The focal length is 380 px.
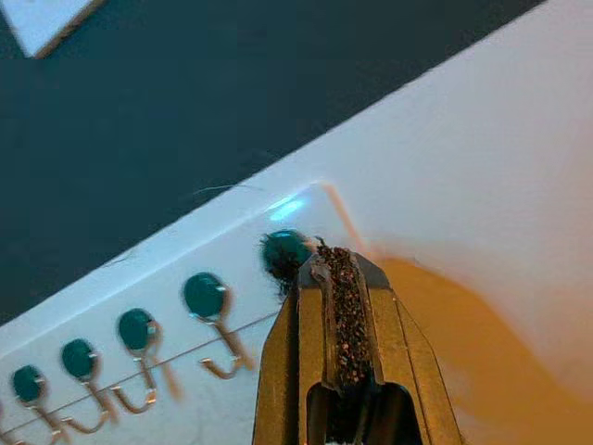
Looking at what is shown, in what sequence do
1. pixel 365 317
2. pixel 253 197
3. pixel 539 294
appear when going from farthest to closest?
pixel 253 197 > pixel 539 294 > pixel 365 317

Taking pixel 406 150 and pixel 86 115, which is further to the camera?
pixel 86 115

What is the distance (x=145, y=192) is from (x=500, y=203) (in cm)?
14.3

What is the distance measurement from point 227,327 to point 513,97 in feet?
0.438

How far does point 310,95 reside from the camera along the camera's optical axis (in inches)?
5.63

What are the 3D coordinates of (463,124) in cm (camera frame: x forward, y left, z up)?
(12.5, -5.6, 3.1)

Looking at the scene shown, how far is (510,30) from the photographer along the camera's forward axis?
11.9 cm

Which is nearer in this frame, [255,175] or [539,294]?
[539,294]

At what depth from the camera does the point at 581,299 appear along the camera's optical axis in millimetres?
116

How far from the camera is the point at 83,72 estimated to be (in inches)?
6.98

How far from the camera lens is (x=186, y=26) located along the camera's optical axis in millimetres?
159

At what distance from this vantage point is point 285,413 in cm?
6.2

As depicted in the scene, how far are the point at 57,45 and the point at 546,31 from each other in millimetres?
206

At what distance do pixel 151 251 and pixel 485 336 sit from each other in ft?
0.448

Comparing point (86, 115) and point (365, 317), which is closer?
point (365, 317)

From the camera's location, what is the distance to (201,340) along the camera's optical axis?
0.516 ft

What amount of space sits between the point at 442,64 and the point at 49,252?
19.7 centimetres

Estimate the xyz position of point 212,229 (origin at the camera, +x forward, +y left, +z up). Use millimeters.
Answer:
(154, 35, -5)

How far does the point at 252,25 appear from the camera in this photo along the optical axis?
0.493 ft

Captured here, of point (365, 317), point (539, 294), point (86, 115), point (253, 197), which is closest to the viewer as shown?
point (365, 317)

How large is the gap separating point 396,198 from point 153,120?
0.111 meters

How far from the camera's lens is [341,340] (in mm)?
73

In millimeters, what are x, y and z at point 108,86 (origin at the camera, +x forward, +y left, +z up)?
(173, 88, 61)
